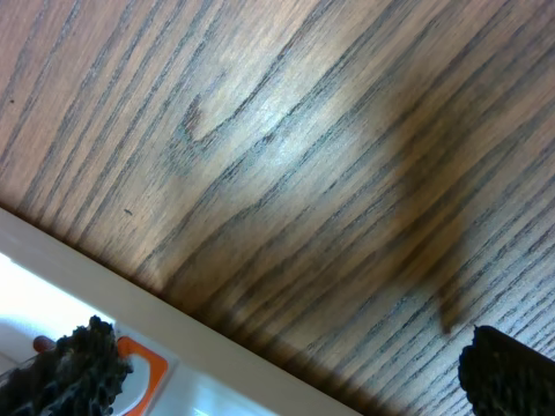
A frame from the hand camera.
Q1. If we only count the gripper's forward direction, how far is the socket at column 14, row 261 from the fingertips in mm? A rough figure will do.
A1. 15 mm

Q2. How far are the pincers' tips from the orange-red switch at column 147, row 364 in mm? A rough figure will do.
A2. 42 mm

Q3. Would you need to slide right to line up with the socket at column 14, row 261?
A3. Nope

